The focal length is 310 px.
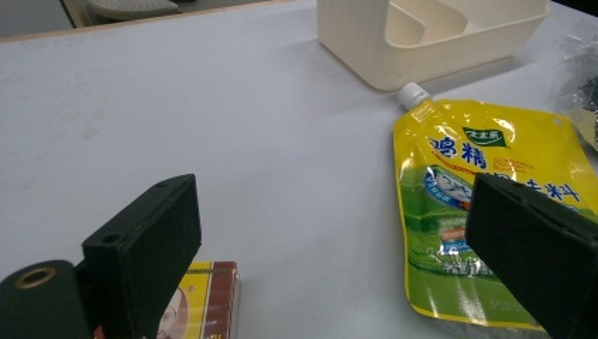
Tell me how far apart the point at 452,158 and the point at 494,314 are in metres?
0.116

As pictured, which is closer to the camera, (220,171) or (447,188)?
(447,188)

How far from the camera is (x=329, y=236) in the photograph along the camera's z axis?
0.598 feet

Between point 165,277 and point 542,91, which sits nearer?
point 165,277

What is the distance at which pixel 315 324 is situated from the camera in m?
0.149

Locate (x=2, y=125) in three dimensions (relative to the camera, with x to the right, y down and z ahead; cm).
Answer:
(-22.5, -3.4, 23.0)

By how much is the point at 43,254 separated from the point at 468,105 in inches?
12.54

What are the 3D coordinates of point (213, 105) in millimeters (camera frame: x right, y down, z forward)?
(-73, -55, 261)

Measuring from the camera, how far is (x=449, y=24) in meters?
0.281

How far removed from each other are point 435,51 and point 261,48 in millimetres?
175

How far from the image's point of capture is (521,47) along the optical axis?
0.333 meters

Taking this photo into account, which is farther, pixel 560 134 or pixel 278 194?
pixel 560 134

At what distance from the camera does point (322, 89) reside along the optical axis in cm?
28.5

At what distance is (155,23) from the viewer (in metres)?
0.359

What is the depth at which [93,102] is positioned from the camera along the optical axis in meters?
0.255

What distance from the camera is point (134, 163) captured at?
213mm

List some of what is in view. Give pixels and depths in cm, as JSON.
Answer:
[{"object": "box", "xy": [208, 308], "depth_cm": 13.0}, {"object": "cream bin", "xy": [367, 64], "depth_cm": 27.6}, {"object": "pouch", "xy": [444, 212], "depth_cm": 16.6}]

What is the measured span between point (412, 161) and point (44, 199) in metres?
0.236
